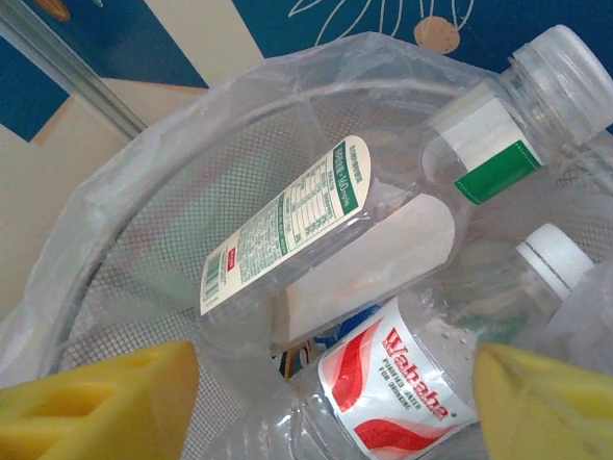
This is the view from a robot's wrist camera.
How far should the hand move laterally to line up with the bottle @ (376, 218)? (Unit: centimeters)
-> 1.5 centimeters to the right.
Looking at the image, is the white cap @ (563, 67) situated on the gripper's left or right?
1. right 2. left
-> 1
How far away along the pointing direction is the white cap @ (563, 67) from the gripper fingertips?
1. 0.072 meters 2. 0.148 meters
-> 1
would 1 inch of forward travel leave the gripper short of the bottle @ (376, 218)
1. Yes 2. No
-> 1
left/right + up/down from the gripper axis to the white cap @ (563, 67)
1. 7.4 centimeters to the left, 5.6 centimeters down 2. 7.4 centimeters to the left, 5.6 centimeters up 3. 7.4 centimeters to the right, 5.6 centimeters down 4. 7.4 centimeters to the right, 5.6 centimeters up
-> 4
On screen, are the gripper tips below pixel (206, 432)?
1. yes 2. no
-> 2
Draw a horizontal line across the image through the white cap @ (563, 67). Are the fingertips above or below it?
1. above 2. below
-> 2
